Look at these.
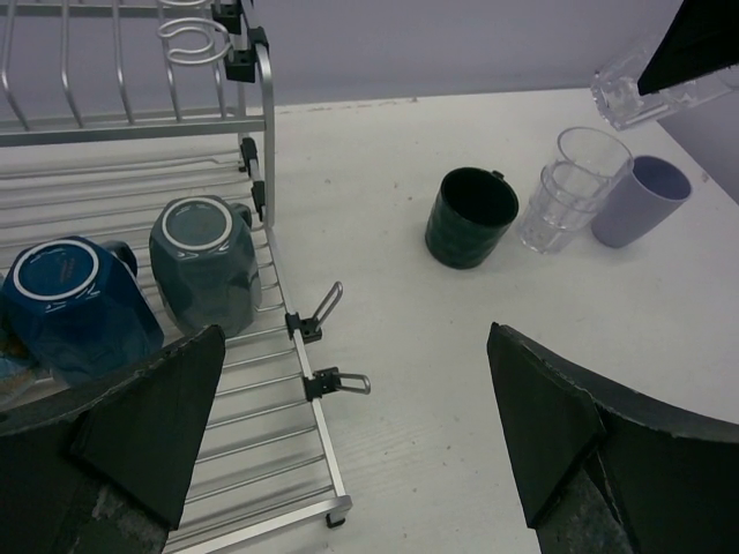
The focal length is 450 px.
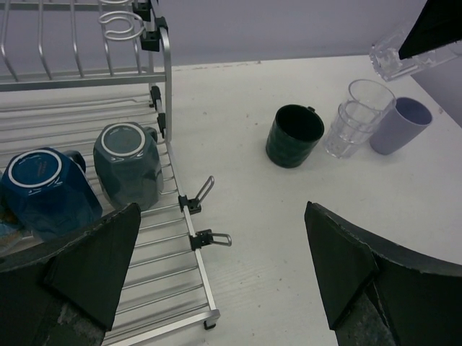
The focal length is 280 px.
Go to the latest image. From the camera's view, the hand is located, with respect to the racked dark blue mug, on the right.
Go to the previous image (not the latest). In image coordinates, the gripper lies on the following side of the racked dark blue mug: right.
